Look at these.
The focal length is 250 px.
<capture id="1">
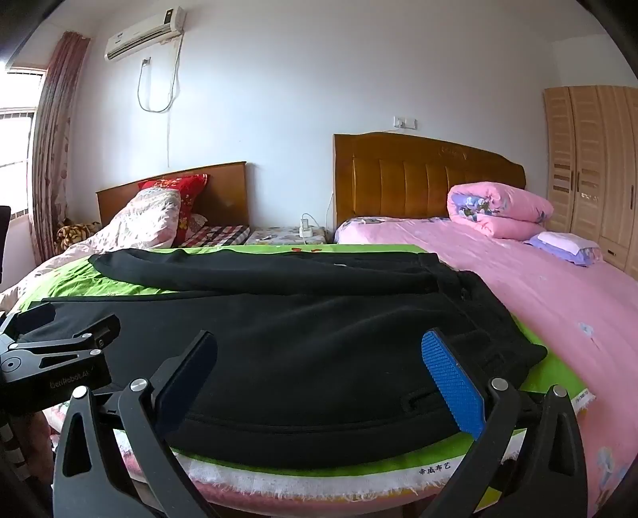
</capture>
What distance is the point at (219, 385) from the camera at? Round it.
0.2 m
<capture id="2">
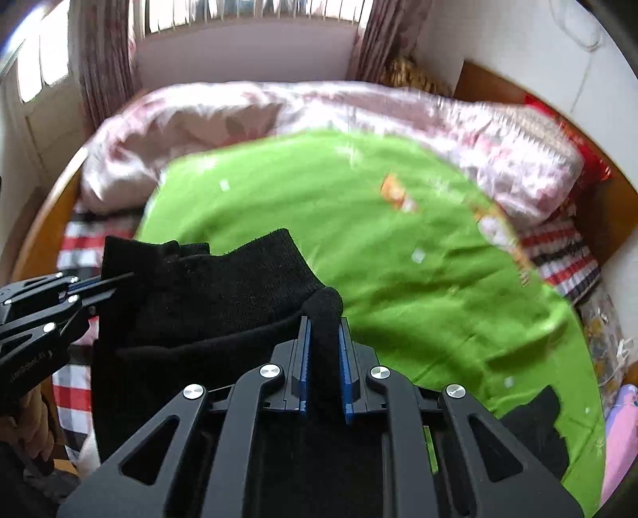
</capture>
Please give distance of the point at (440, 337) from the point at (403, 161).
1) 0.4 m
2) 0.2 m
2
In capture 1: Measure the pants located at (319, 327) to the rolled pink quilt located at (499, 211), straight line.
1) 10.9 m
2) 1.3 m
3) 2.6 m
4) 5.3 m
2
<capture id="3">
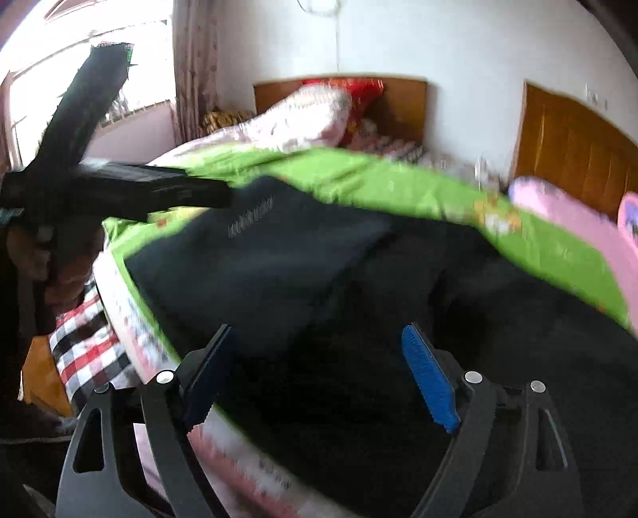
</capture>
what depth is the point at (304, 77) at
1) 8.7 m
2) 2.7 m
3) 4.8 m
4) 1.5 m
4
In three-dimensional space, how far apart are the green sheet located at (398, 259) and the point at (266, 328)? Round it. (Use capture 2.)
0.1 m
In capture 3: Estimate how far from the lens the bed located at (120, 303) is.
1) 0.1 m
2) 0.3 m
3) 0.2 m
3
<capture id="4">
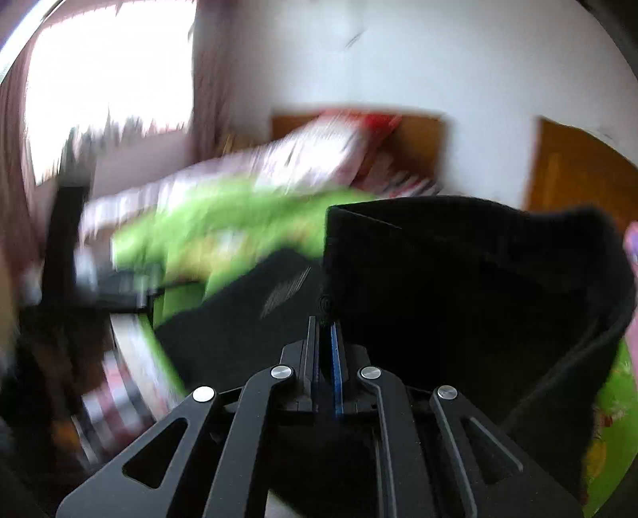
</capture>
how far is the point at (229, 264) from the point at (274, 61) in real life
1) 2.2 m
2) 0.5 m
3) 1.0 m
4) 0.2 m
1
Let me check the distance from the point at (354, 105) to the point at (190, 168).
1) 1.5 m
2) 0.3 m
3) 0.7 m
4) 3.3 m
1
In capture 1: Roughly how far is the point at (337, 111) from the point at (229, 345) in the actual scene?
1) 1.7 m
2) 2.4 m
1
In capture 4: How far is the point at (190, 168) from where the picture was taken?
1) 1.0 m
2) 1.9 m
2
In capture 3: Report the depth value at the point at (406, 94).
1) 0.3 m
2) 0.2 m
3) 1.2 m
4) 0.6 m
3
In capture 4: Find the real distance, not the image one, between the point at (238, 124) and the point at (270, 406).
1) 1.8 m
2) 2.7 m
2
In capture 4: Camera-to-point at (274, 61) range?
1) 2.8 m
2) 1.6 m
2
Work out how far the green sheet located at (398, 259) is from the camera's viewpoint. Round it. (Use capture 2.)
0.2 m
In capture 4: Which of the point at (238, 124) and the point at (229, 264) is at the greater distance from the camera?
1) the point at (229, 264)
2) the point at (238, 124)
2
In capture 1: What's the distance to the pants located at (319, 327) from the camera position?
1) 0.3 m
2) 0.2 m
1
